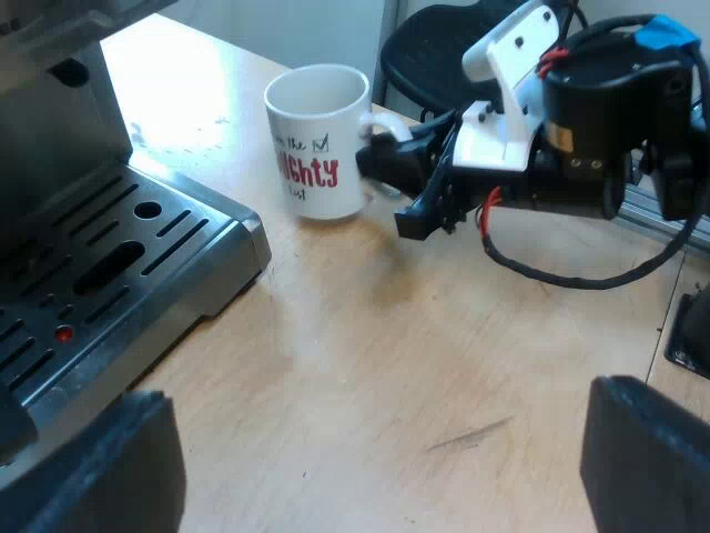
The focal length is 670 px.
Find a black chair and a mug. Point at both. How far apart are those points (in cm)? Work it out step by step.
Black chair: pixel (444, 44), depth ≈ 113.1 cm
Mug: pixel (316, 139), depth ≈ 48.7 cm
Difference in the image plane ≈ 33.9 cm
Depth difference = 113.1 - 48.7 = 64.4 cm
Total distance = √(difference in the image plane² + depth difference²) = √(33.9² + 64.4²) = 72.8 cm
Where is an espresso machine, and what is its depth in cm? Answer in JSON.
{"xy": [67, 122], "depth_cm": 45.3}
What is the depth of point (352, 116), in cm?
48.3
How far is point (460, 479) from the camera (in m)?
0.427
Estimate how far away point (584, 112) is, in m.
0.364
